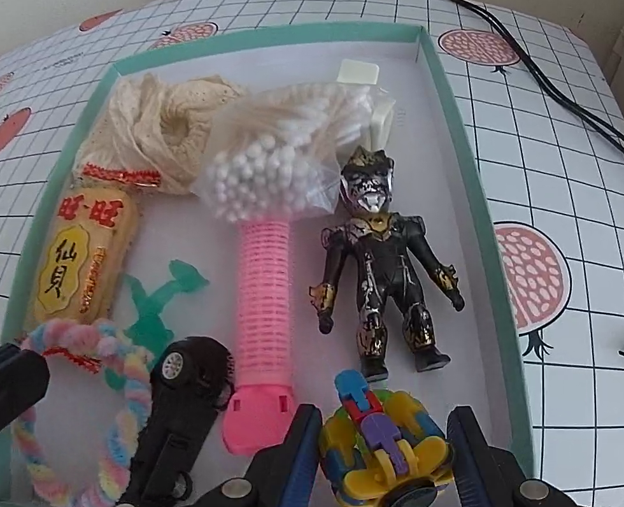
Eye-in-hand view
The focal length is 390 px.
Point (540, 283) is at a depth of sixteen centimetres.
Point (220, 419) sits fourteen centimetres from the camera.
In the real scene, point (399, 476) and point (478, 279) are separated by ten centimetres, point to point.
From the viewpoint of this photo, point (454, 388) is fourteen centimetres away.
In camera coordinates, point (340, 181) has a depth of seventeen centimetres.
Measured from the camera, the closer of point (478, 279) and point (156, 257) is point (478, 279).
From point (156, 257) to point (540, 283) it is nineteen centimetres.
